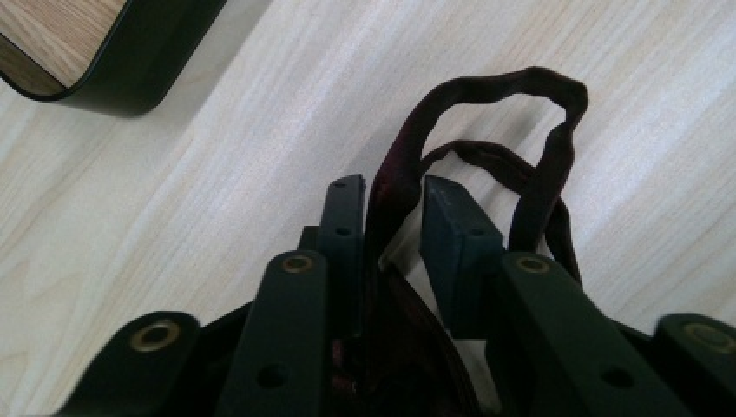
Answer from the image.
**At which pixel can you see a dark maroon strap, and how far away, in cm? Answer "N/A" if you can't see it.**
(x=556, y=157), 10.4 cm

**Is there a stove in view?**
No.

